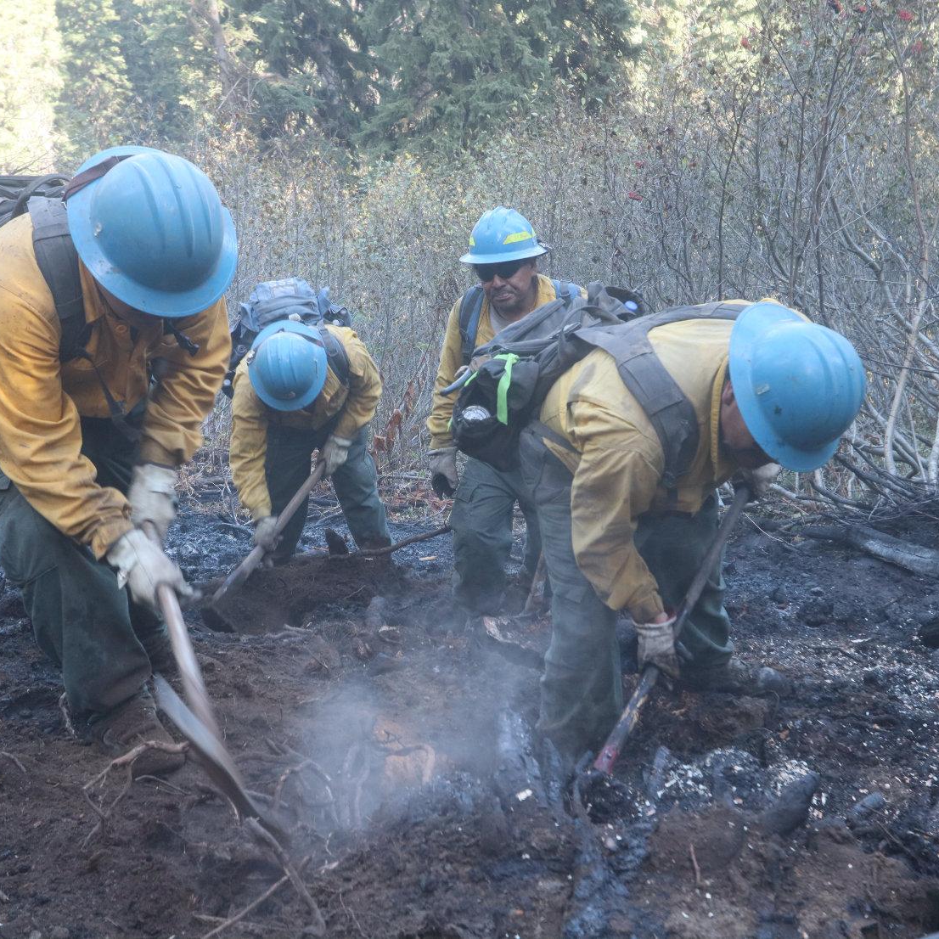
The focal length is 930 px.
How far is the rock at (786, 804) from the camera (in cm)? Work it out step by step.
Opposite edges: (816, 773), (768, 834)
Actual span ≈ 24.4 cm
Span in the image = √((816 - 768)² + (834 - 773)²) = 78 px
Distance = focal length · actual span / span in the image = 930 · 24.4 / 78 = 290.9 cm
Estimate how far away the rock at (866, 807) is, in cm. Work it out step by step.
Opposite edges: (846, 819), (884, 795)
Actual span ≈ 14.8 cm
Span in the image = √((884 - 846)² + (819 - 795)²) = 45 px
Distance = focal length · actual span / span in the image = 930 · 14.8 / 45 = 305.9 cm
